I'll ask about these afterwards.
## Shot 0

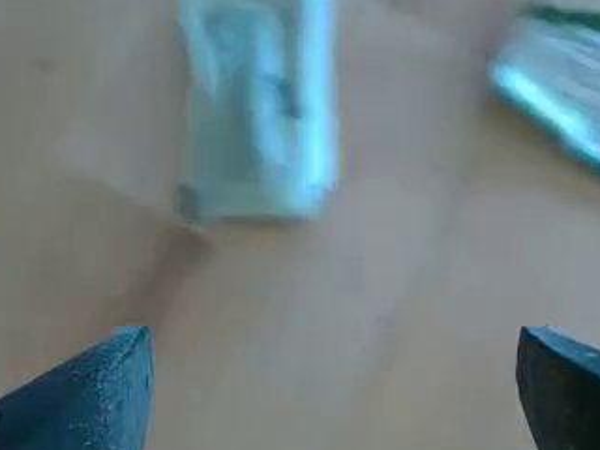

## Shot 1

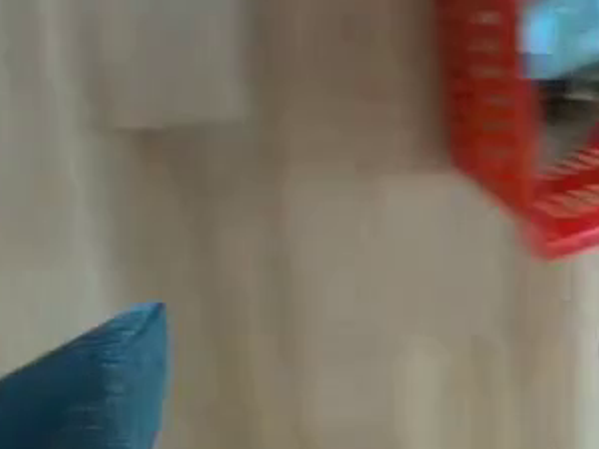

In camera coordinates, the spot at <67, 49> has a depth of 172 mm.
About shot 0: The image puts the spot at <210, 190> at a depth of 137 mm.
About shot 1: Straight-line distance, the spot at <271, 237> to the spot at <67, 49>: 77 mm.
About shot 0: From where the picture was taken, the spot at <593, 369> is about 86 mm away.
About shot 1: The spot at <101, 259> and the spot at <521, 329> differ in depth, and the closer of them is the spot at <101, 259>.
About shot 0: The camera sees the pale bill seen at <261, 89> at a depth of 142 mm.
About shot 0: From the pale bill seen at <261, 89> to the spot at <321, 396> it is 71 mm.
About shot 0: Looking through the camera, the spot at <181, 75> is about 146 mm away.
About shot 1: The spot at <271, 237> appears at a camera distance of 199 mm.
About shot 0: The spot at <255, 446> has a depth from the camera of 129 mm.
